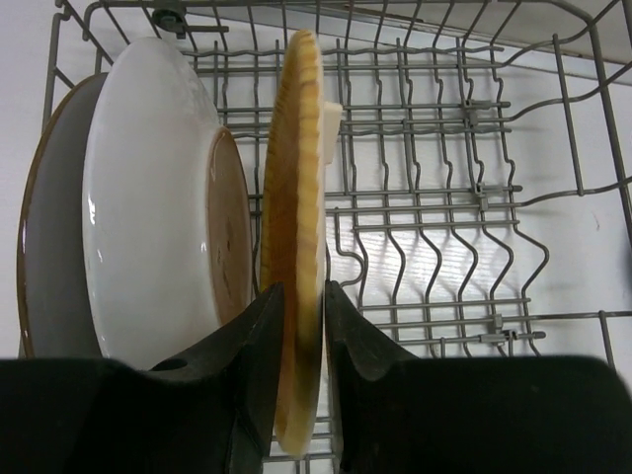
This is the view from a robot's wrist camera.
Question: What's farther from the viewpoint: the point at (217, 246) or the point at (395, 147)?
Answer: the point at (395, 147)

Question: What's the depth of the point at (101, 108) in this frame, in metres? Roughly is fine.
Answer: 0.13 m

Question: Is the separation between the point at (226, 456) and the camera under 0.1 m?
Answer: yes

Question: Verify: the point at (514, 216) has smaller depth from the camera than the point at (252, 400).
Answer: no

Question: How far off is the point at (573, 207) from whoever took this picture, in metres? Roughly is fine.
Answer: 0.36 m

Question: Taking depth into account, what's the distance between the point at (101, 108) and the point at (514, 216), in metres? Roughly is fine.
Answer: 0.33 m

